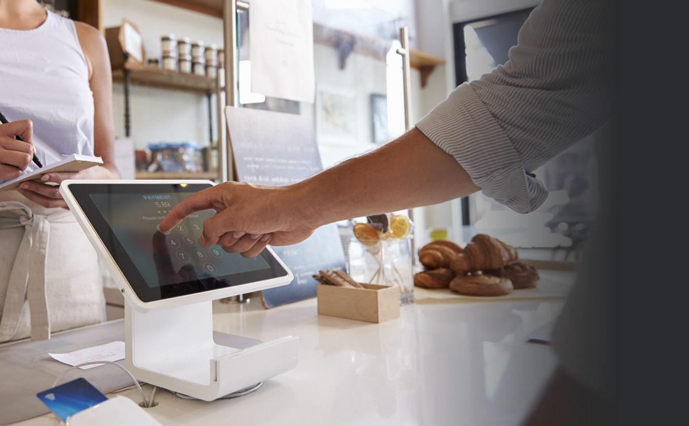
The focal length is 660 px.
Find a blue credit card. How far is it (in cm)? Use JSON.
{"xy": [71, 398], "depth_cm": 74.9}
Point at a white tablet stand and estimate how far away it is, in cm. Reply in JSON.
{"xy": [188, 326], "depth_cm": 93.5}
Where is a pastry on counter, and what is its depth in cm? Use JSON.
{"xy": [483, 255], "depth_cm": 141.1}
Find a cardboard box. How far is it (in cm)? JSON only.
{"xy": [359, 302], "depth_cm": 119.1}
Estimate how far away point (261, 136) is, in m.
1.43
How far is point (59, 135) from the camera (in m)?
1.24
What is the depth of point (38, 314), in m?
1.01
